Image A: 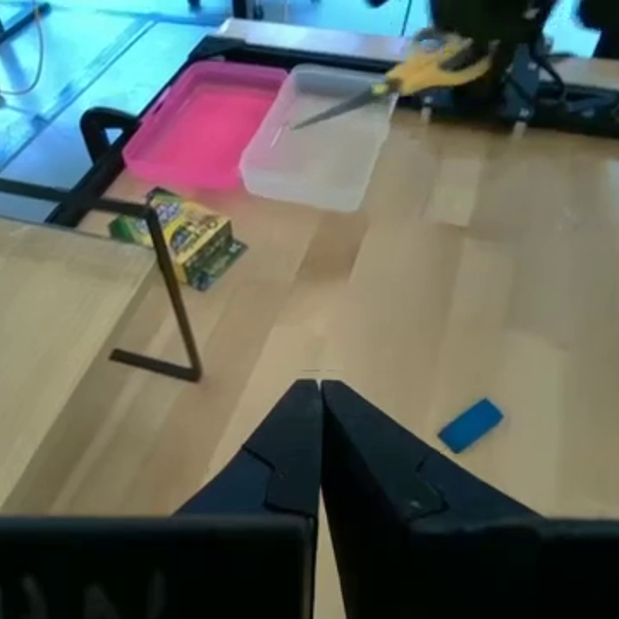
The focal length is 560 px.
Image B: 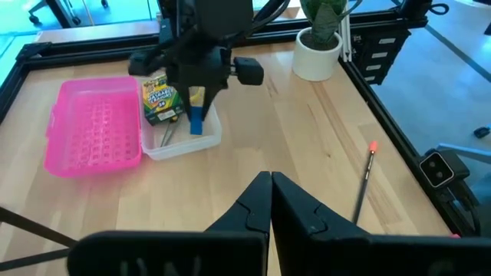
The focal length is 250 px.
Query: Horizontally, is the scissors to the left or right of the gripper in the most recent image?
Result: left
